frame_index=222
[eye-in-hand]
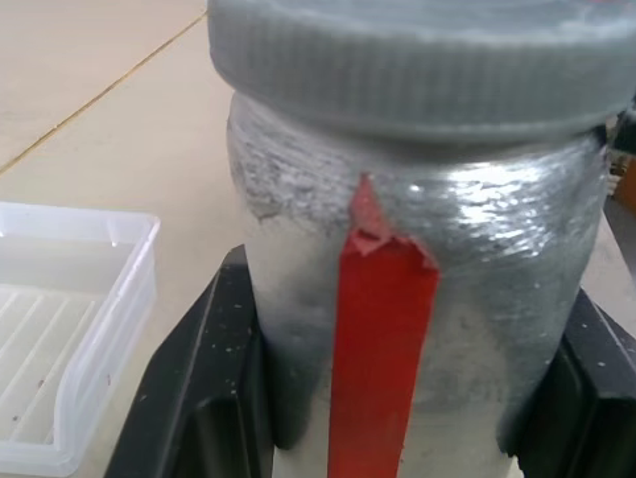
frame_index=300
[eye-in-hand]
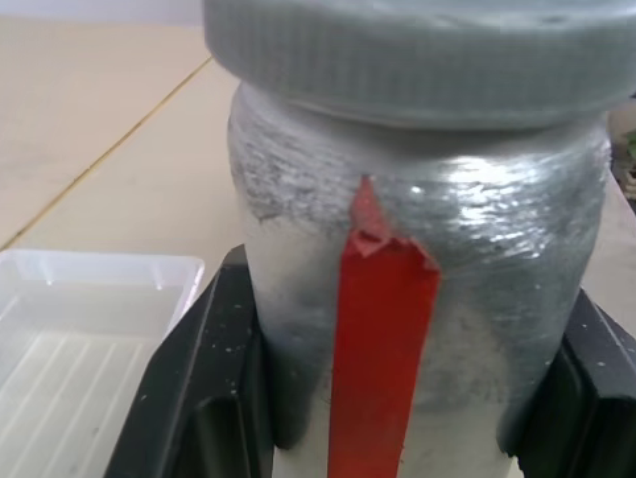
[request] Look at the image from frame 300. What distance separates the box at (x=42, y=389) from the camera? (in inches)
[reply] The range from the camera to the box at (x=42, y=389) is 9.1 in.
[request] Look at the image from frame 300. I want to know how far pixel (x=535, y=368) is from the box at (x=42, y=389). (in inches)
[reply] In the real scene, pixel (x=535, y=368) and the box at (x=42, y=389) are separated by 9.0 in, point to point.
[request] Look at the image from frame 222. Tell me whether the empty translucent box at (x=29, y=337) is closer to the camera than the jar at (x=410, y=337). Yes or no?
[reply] no
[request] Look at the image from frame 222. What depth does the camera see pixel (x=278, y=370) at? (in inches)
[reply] The range from the camera to pixel (x=278, y=370) is 2.7 in.
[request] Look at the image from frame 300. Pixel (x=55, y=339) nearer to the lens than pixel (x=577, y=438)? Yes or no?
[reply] no
